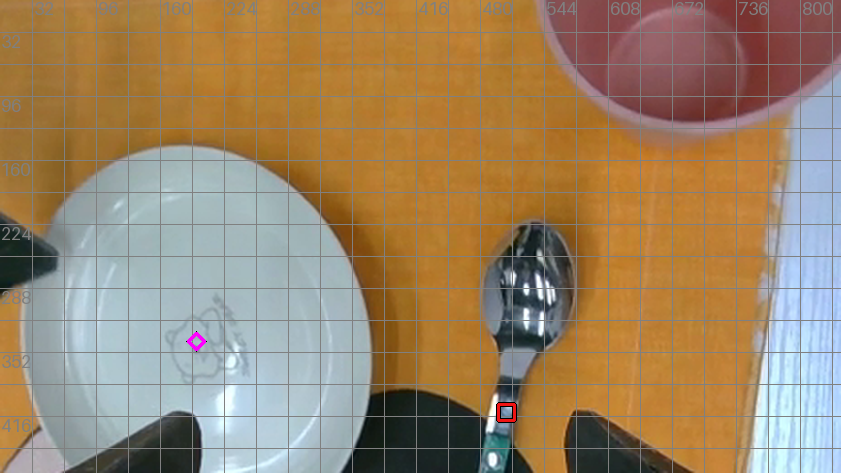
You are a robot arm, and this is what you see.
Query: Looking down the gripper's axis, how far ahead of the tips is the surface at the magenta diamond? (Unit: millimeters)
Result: 154 mm
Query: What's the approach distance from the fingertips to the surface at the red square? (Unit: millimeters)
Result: 98 mm
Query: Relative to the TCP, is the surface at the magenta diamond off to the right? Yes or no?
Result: No
